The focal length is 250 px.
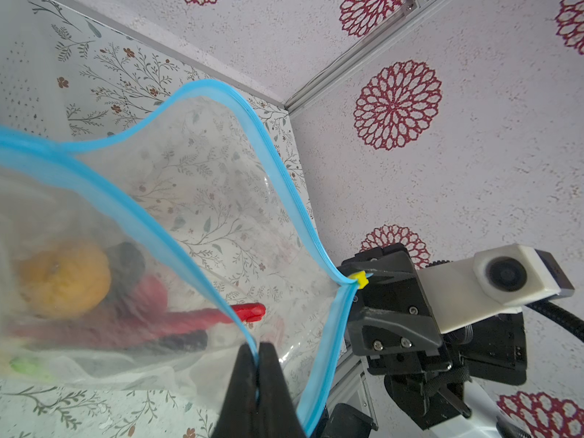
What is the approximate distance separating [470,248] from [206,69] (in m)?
0.733

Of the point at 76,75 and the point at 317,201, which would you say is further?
the point at 317,201

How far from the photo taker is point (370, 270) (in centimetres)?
19.6

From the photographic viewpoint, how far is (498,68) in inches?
22.65

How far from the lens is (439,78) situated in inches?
24.92

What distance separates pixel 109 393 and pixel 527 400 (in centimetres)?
75.3

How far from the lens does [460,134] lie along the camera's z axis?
61.6 cm

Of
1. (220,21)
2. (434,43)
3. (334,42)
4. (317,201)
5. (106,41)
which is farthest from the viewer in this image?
(317,201)

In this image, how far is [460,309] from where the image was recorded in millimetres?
209

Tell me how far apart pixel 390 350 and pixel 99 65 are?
54.9 cm

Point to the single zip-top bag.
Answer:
[199,182]

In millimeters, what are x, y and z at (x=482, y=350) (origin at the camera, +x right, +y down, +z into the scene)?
(174, 114, 260)

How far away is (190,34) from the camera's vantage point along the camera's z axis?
523 millimetres

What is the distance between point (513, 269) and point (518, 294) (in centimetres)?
1.6

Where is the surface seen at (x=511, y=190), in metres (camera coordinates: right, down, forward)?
(0.438, -0.055, 0.570)

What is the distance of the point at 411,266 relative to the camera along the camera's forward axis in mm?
221

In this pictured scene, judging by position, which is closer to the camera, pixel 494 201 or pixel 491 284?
pixel 491 284

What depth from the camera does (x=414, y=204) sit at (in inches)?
26.50
